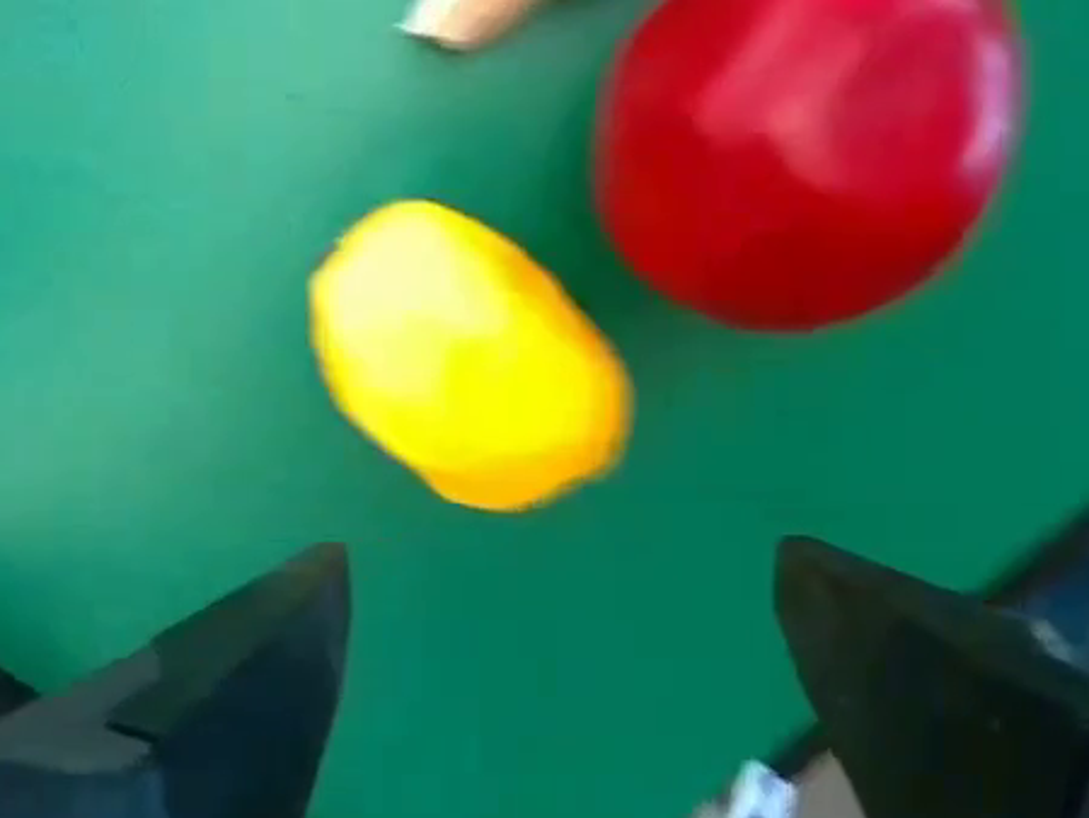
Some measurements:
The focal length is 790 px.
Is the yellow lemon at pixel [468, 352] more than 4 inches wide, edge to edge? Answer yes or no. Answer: no
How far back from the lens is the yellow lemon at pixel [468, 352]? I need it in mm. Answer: Approximately 145 millimeters.
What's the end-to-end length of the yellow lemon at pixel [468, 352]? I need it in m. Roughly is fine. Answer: Somewhere around 0.07 meters.
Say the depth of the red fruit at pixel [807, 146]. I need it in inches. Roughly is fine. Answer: I'd estimate 5 inches.
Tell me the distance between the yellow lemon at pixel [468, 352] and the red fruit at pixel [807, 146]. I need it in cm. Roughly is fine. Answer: Roughly 6 centimeters.
